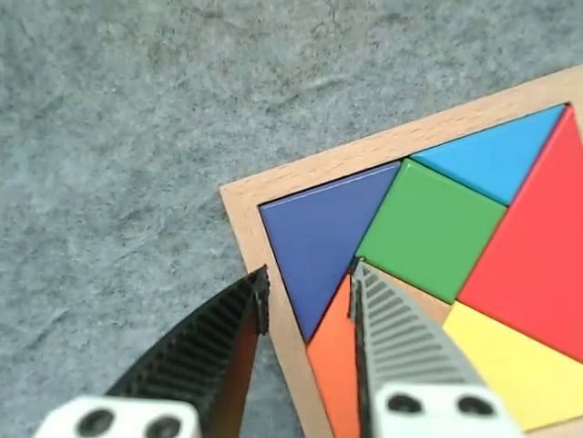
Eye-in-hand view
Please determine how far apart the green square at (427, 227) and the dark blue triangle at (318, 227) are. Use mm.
Straight line: 34 millimeters.
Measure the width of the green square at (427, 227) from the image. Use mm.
Roughly 34 millimeters.
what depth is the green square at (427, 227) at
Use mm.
130 millimeters or so.
